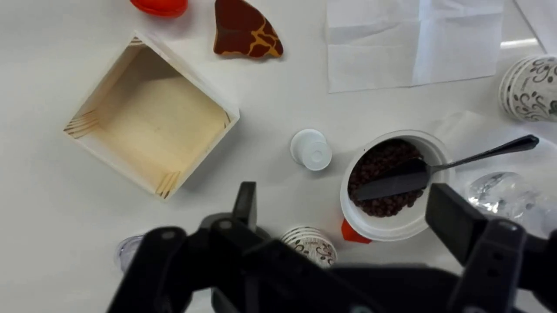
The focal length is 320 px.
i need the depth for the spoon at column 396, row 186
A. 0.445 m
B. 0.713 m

A. 0.445 m

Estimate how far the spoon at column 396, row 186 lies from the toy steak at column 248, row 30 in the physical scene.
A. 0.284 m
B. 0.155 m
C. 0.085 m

A. 0.284 m

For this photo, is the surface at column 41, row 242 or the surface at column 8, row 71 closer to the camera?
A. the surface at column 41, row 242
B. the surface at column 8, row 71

B. the surface at column 8, row 71

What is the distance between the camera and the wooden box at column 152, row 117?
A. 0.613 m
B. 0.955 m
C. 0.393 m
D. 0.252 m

C. 0.393 m

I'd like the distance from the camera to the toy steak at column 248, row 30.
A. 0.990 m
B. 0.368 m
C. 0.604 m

B. 0.368 m

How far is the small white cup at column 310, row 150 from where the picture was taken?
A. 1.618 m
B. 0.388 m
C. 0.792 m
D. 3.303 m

B. 0.388 m

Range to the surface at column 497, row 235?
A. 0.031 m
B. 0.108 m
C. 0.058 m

B. 0.108 m

